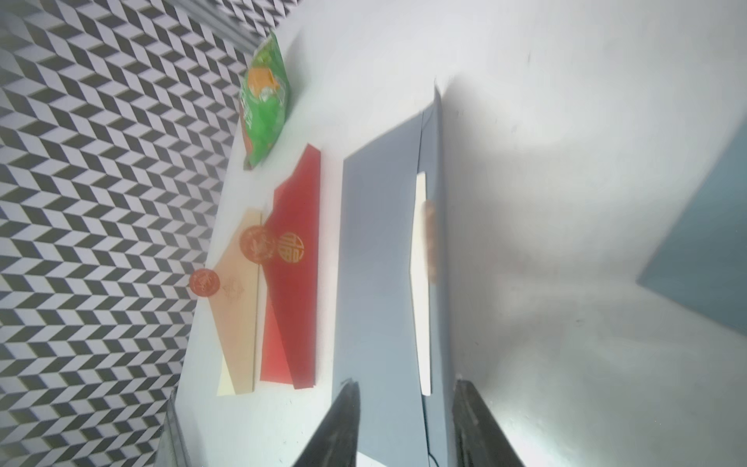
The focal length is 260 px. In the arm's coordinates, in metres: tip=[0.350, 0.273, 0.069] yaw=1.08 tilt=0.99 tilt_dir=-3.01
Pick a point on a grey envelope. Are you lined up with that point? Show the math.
Grey envelope: pixel (405, 420)
Going straight down, the gripper lands at: (463, 373)
Gap right in the image: about -0.040 m
Gap up in the image: about -0.029 m
Image right, in the arm's axes = (cos(yaw), sin(yaw)) = (cos(1.08), sin(1.08)) = (0.471, 0.882)
Image up, in the arm's axes = (-sin(yaw), cos(yaw)) = (-0.882, 0.471)
Move = gap right * image right + gap up * image up = -0.040 * (0.471, 0.882) + (-0.029) * (-0.882, 0.471) = (0.007, -0.049) m
New position = tip + move = (0.350, 0.273) + (0.007, -0.049) = (0.357, 0.224) m
Distance to move = sqrt(0.007^2 + (-0.049)^2) = 0.049 m
Lined up (within 0.02 m)? 0.049 >= 0.02, so no
